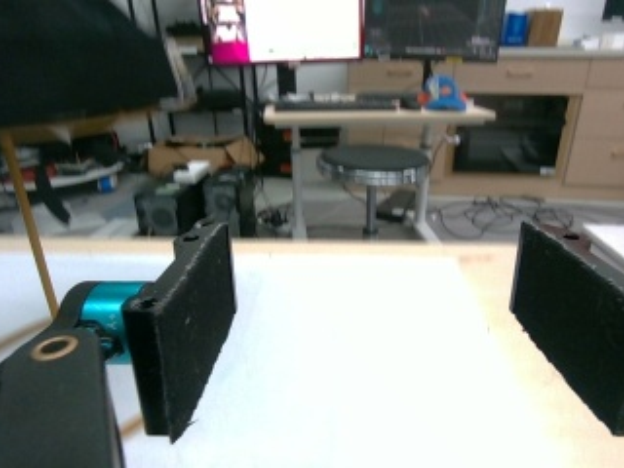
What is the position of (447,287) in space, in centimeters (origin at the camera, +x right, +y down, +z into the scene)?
(13.5, 5.3, 41.6)

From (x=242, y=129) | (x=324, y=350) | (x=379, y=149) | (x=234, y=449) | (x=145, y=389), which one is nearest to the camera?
(x=145, y=389)

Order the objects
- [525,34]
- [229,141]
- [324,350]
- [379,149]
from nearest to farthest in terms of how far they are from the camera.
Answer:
[324,350] < [379,149] < [525,34] < [229,141]

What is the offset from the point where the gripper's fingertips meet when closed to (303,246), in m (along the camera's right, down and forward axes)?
(-0.023, 0.009, 0.396)

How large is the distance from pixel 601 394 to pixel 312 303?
31.7 cm

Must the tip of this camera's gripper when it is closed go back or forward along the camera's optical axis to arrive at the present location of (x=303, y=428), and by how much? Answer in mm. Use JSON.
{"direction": "forward", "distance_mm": 147}

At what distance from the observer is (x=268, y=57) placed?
1.69m

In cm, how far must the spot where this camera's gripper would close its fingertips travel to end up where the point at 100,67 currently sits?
15.2

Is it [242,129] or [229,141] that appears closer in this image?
[229,141]

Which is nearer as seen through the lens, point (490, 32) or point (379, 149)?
point (379, 149)

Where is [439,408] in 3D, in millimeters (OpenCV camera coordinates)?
(83, 113, 270)

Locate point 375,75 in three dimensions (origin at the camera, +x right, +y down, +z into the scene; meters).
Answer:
(0.373, -0.933, 2.469)

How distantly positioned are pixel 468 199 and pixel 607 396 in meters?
2.74

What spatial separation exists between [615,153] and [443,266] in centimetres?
258.1

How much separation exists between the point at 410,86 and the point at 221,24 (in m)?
1.23

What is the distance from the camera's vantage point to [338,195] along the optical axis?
2754mm

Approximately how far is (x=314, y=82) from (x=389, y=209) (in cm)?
124.9

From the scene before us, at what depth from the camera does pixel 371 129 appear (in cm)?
249.5

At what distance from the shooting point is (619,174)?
243.3cm

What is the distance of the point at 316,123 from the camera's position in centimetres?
143.7

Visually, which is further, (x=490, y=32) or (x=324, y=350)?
(x=490, y=32)

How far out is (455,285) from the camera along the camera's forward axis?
41.9cm

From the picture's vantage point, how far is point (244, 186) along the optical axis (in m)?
1.89

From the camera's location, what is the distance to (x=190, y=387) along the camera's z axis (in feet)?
0.26

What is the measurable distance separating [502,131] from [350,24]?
1.34m

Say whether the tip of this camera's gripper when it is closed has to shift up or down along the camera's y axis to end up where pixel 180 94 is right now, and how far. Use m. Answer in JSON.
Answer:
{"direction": "up", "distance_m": 0.082}

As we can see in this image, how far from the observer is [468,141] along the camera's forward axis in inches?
101.08
